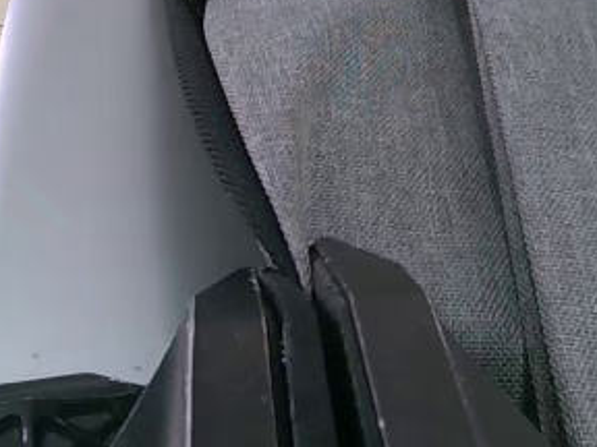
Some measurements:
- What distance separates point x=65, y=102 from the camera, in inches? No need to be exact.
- Approx. 8 inches.
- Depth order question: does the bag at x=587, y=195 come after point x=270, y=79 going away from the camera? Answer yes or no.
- No.
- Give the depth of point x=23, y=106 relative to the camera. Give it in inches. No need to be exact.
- Approx. 8 inches.
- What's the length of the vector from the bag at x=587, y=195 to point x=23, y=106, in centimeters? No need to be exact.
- Approx. 14 centimeters.
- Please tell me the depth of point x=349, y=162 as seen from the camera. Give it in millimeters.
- Approx. 118 millimeters.
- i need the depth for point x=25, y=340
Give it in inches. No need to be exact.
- Approx. 6 inches.
